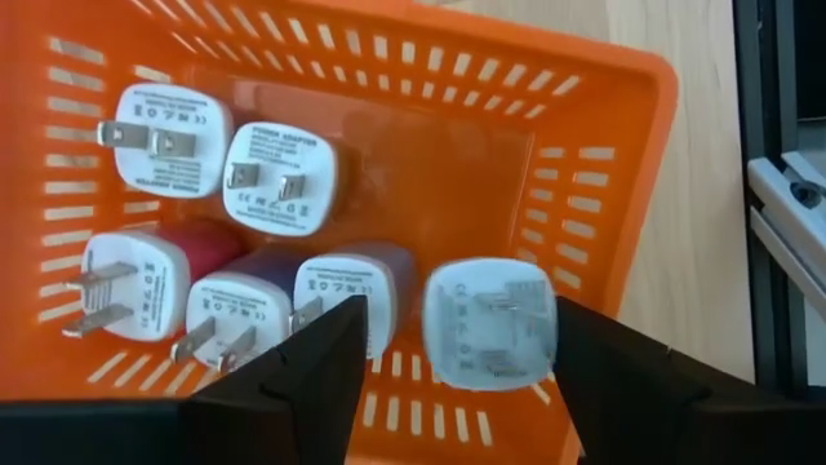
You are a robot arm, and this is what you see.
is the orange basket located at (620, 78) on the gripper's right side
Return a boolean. True
